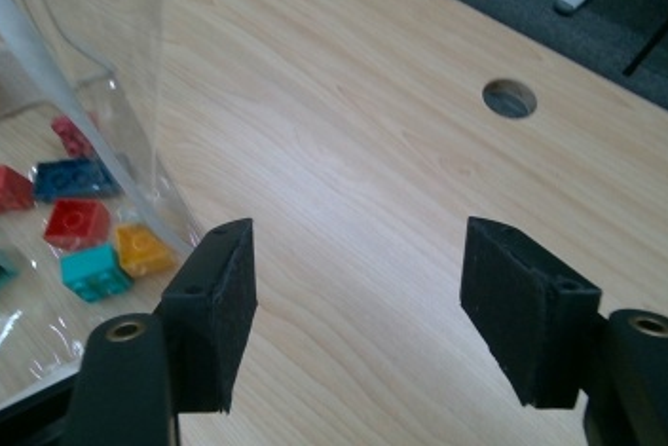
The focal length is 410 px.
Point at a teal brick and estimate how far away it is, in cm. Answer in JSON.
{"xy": [97, 279], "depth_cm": 26.1}
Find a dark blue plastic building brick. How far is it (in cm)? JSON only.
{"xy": [76, 177], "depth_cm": 31.4}
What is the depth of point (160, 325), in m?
0.066
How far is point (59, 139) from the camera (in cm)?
34.3
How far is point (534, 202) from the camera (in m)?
0.327
